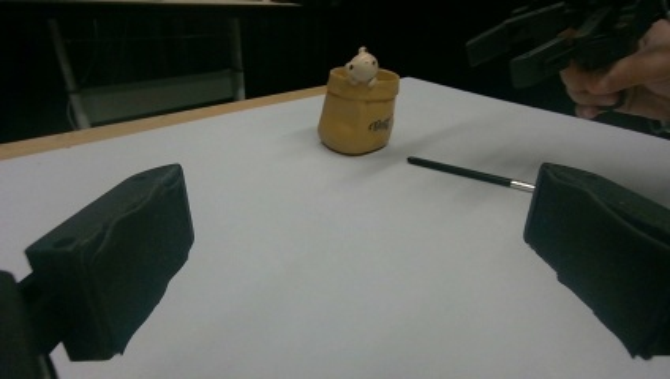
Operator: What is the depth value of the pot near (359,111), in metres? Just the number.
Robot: 0.346
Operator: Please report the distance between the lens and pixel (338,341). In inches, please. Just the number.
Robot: 6.8
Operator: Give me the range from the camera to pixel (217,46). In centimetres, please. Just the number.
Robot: 180.2
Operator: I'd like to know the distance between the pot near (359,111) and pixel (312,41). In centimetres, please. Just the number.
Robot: 202.5
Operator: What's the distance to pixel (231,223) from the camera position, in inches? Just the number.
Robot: 10.0
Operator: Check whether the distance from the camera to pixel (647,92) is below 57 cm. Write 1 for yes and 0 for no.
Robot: 1
